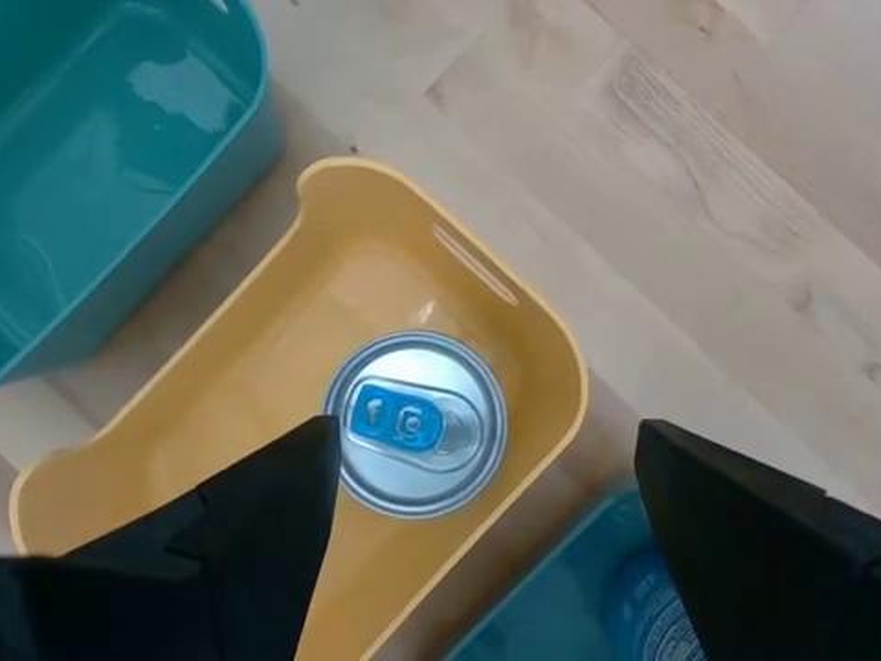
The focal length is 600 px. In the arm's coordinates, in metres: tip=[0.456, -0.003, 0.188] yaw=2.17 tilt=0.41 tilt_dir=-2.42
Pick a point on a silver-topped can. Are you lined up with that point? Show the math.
Silver-topped can: pixel (415, 395)
Spot straight below the gripper: (482, 410)
Offset right in the picture ≈ -0.018 m
Offset up in the picture ≈ 0.004 m
Picture right, in the arm's axes = (cos(yaw), sin(yaw)) = (cos(2.17), sin(2.17)) = (-0.564, 0.826)
Picture up, in the arm's axes = (-sin(yaw), cos(yaw)) = (-0.826, -0.564)
Move = offset right × picture right + offset up × picture up = -0.018 × (-0.564, 0.826) + 0.004 × (-0.826, -0.564) = (0.007, -0.017) m
New position = tip + move = (0.456, -0.003) + (0.007, -0.017) = (0.463, -0.020) m
Length of the move = √(0.007² + (-0.017)²) = 0.018 m
Lined up (within 0.02 m)? 0.018 < 0.02, so yes
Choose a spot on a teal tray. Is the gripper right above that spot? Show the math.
Teal tray: pixel (63, 136)
Spot straight below the gripper: (482, 410)
Offset right in the picture ≈ -0.210 m
Offset up in the picture ≈ 0.127 m
Picture right, in the arm's axes = (cos(yaw), sin(yaw)) = (cos(2.17), sin(2.17)) = (-0.564, 0.826)
Picture up, in the arm's axes = (-sin(yaw), cos(yaw)) = (-0.826, -0.564)
Move = offset right × picture right + offset up × picture up = -0.210 × (-0.564, 0.826) + 0.127 × (-0.826, -0.564) = (0.014, -0.245) m
New position = tip + move = (0.456, -0.003) + (0.014, -0.245) = (0.470, -0.248) m
Length of the move = √(0.014² + (-0.245)²) = 0.245 m
Lined up (within 0.02 m)? 0.245 ≥ 0.02, so no
